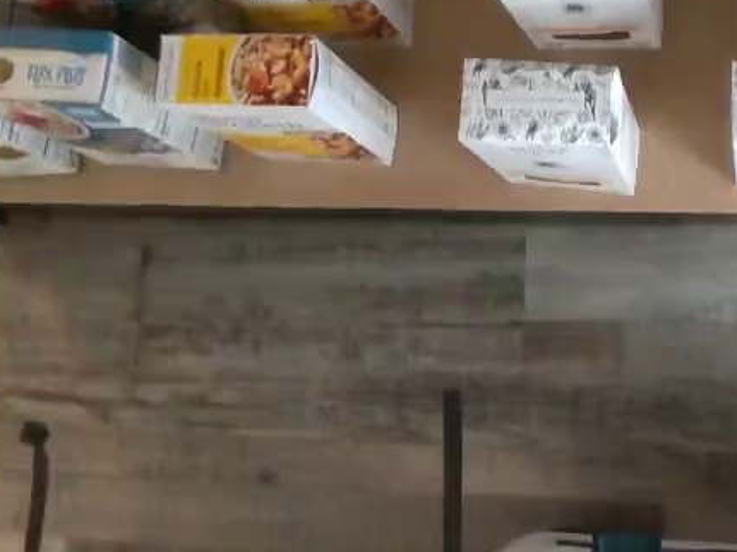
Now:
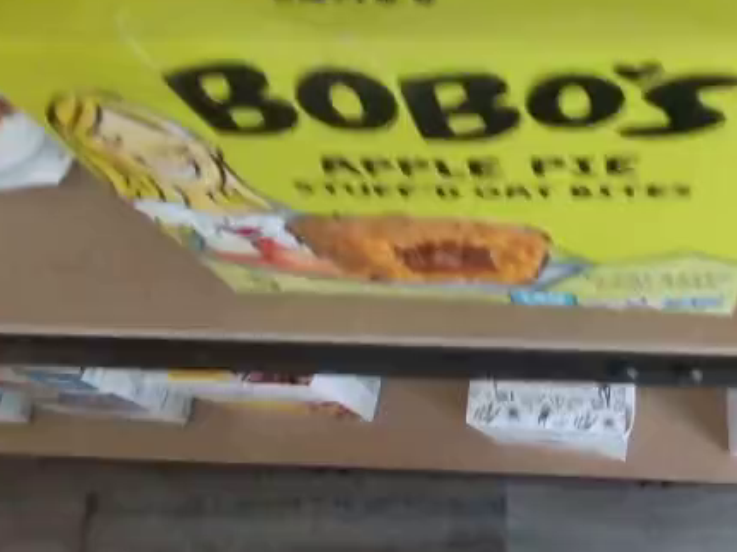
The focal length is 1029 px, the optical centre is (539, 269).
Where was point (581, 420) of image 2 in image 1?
[568, 134]
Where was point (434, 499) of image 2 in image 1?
[458, 242]
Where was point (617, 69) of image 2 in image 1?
out of view
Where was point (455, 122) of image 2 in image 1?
out of view
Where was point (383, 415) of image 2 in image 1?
[401, 161]
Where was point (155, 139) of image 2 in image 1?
out of view
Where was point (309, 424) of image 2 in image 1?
[333, 168]
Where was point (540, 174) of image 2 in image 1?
out of view
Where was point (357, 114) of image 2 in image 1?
out of view
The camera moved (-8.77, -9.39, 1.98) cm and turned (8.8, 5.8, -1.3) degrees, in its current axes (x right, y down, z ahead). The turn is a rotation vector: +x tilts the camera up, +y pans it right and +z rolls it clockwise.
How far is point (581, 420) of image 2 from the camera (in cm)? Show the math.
Match in image 1: (568, 134)
Lens distortion: small
With the camera's turn undone = (568, 134) rotated by (-8.8, -5.8, 1.3) degrees = (465, 292)
Disparity in y = 292 - 420 = -128 px
Pixels from centre = 292 - 269 = 23 px
Depth = (focal length * move down - pixels from centre * move ahead) / disparity = (1029 * (-9.39) - 23 * 1.98) / (-128) = (-9662.31 - 45.54) / (-128) = -9707.85 / (-128) = 75.8 cm
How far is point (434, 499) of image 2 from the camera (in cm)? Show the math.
Match in image 1: (458, 242)
Lens distortion: small
With the camera's turn undone = (458, 242) rotated by (-8.8, -5.8, 1.3) degrees = (350, 399)
Disparity in y = 399 - 499 = -100 px
Pixels from centre = 399 - 269 = 130 px
Depth = (focal length * move down - pixels from centre * move ahead) / disparity = (1029 * (-9.39) - 130 * 1.98) / (-100) = (-9662.31 - 257.4) / (-100) = -9919.71 / (-100) = 99.2 cm
